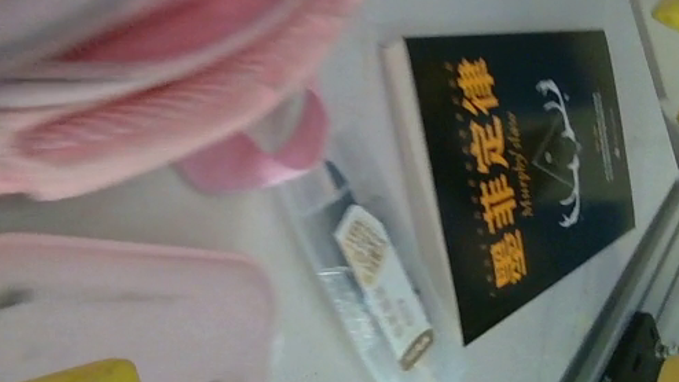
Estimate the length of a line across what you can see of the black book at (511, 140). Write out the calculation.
Actual size ≈ 14.5 cm
Edges: (492, 35), (539, 293)
Apparent size = sqrt((539 - 492)^2 + (293 - 35)^2) = 262 px
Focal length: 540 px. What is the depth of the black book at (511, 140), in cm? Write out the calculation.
Depth = focal length * actual size / apparent size = 540 * 14.5 / 262 = 29.9 cm
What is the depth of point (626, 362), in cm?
38.3
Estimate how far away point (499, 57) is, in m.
0.290
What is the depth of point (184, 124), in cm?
12.3
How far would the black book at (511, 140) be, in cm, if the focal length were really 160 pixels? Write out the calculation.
Depth = focal length * actual size / apparent size = 160 * 14.5 / 262 = 8.9 cm
